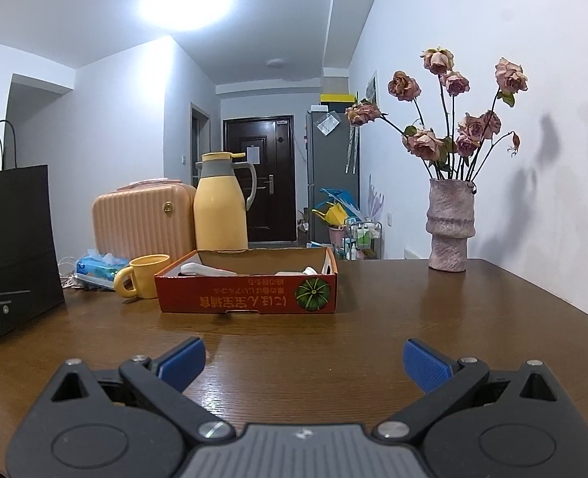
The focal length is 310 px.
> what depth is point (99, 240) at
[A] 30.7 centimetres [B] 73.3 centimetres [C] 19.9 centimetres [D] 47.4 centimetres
[B] 73.3 centimetres
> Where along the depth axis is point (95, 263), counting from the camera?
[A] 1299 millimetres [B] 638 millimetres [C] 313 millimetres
[B] 638 millimetres
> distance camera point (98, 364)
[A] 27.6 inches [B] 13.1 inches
[B] 13.1 inches
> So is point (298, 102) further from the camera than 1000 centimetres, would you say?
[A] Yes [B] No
[B] No
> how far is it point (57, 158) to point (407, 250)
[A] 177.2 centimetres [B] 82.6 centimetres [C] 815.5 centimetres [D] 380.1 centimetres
[D] 380.1 centimetres
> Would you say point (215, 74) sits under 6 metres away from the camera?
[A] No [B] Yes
[B] Yes
